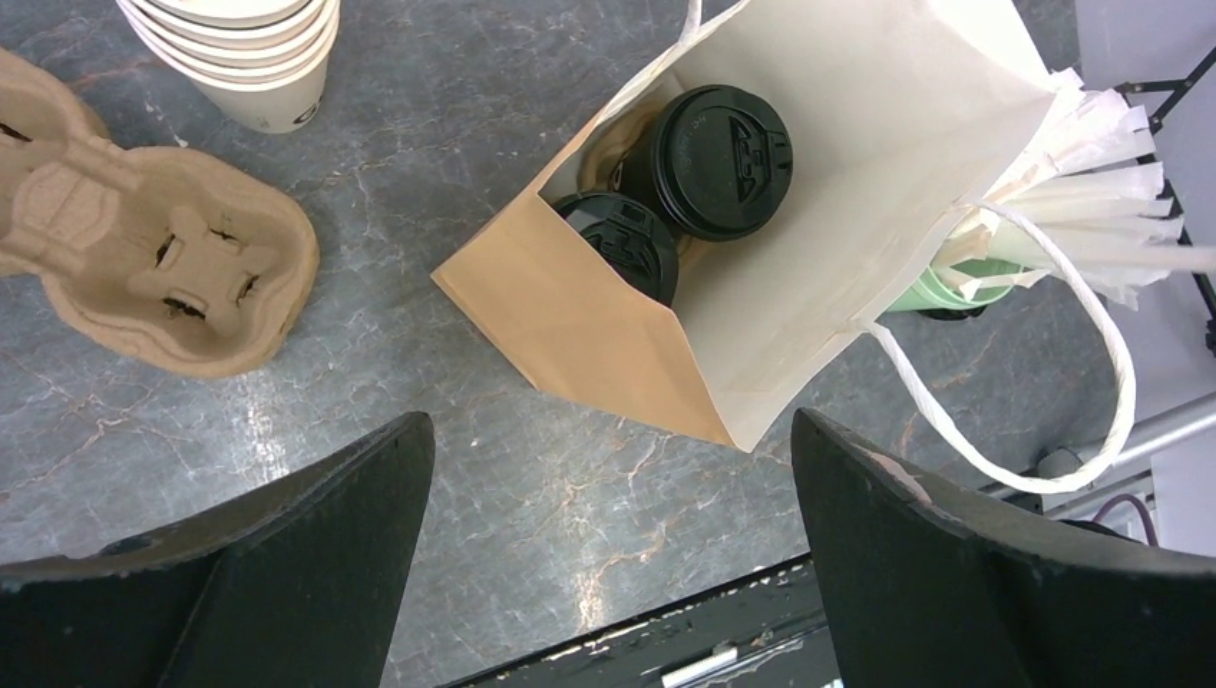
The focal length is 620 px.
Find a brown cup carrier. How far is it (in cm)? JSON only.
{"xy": [167, 247], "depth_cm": 33.8}
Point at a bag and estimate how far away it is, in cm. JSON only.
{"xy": [905, 85], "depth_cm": 29.6}
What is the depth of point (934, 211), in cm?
25.6
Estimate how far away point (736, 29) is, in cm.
32.8
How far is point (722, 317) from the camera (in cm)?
32.2
